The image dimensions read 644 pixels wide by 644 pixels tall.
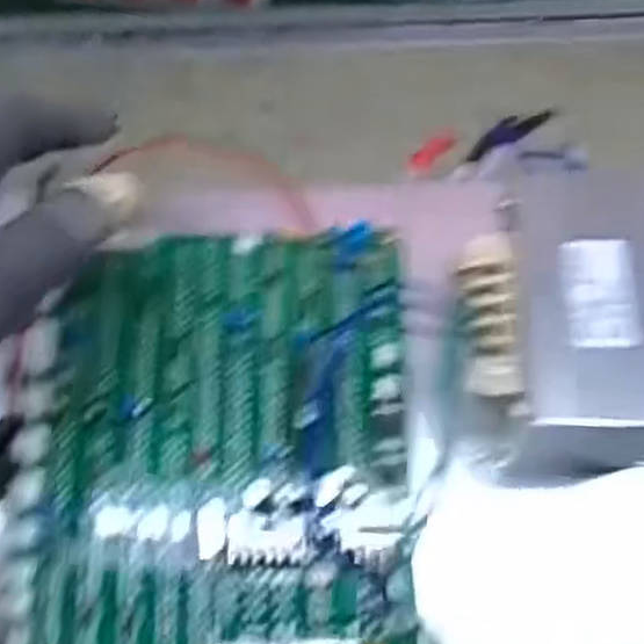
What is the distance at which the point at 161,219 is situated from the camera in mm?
419

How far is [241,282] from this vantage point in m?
0.409

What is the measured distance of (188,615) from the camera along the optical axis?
362 millimetres

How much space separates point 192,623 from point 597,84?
0.576 meters

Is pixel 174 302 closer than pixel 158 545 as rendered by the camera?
No

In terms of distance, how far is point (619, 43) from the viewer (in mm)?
763

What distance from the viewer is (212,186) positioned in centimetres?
43.1

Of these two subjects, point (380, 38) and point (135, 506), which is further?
point (380, 38)

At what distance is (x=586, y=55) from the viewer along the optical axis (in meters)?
0.761

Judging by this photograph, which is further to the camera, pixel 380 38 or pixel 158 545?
pixel 380 38

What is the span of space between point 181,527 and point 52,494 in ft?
0.181

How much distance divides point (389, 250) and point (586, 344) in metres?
0.113

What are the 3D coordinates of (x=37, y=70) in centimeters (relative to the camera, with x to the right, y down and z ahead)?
(-23.0, -20.3, 74.0)

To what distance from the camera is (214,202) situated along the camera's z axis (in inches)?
16.92

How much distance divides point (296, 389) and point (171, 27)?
0.485m

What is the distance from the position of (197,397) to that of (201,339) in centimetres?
2.6

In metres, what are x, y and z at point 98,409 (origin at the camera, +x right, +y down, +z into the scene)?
(-0.094, 0.036, 0.387)

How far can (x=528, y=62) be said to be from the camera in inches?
29.98

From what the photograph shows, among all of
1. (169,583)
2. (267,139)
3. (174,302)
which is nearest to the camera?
(169,583)

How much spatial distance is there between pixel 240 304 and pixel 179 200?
59mm

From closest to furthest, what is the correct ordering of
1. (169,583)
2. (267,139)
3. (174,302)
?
1. (169,583)
2. (174,302)
3. (267,139)

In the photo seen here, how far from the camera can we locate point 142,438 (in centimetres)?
38.6

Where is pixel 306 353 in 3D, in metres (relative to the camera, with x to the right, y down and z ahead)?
(-0.007, 0.013, 0.395)
